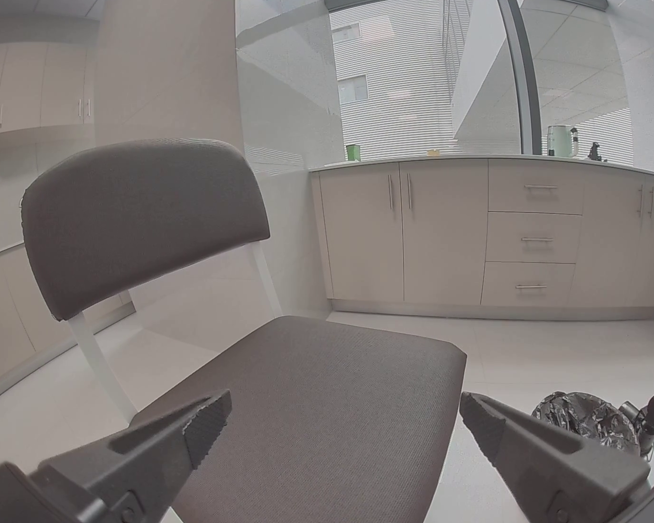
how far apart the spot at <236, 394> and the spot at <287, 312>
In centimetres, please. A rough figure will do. about 68 centimetres
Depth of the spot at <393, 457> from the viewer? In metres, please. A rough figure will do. about 0.19 metres
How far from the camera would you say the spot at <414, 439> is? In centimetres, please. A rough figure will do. about 20 centimetres
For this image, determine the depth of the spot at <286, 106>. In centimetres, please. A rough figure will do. about 90 centimetres
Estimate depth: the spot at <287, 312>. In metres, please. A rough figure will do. about 0.97 metres
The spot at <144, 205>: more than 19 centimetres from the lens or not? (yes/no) yes
